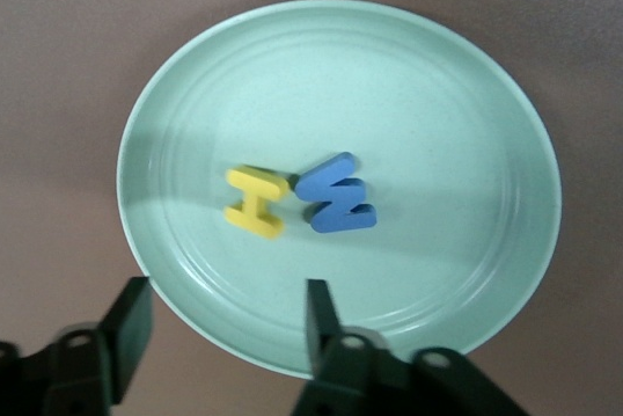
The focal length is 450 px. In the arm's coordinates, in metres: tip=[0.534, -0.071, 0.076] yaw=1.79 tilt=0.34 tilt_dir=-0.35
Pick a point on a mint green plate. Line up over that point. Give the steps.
Mint green plate: at (284, 87)
Going straight down, the gripper lands at: (260, 218)
Error right in the image: about 0.010 m
Error up in the image: about 0.066 m
Image right, in the arm's axes = (cos(yaw), sin(yaw)) = (cos(1.79), sin(1.79)) = (-0.217, 0.976)
Image up, in the arm's axes = (-sin(yaw), cos(yaw)) = (-0.976, -0.217)
Move = error right * image right + error up * image up = 0.010 * (-0.217, 0.976) + 0.066 * (-0.976, -0.217) = (-0.067, -0.005) m
Target = tip + move = (0.534, -0.071) + (-0.067, -0.005) = (0.467, -0.076) m
Length of the move = sqrt((-0.067)^2 + (-0.005)^2) = 0.067 m
Lined up already (within 0.02 m)? 0.067 >= 0.02, so no
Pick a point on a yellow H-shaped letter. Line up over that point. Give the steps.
Yellow H-shaped letter: at (258, 185)
Going straight down, the gripper lands at: (260, 218)
Error right in the image: about -0.001 m
Error up in the image: about 0.017 m
Image right, in the arm's axes = (cos(yaw), sin(yaw)) = (cos(1.79), sin(1.79)) = (-0.217, 0.976)
Image up, in the arm's axes = (-sin(yaw), cos(yaw)) = (-0.976, -0.217)
Move = error right * image right + error up * image up = -0.001 * (-0.217, 0.976) + 0.017 * (-0.976, -0.217) = (-0.016, -0.005) m
Target = tip + move = (0.534, -0.071) + (-0.016, -0.005) = (0.518, -0.076) m
Length of the move = sqrt((-0.016)^2 + (-0.005)^2) = 0.017 m
Lined up already (within 0.02 m)? 0.017 < 0.02, so yes
